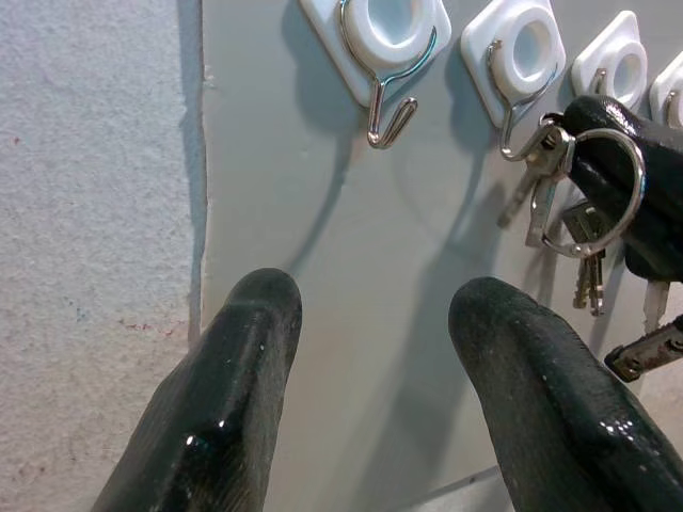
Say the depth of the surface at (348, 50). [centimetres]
~13.1 cm
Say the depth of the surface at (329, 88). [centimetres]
~13.3 cm
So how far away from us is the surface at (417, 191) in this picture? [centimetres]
~16.1 cm
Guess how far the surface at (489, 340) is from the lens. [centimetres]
~8.5 cm
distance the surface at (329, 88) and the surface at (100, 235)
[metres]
~0.079 m
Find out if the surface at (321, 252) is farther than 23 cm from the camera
Nope
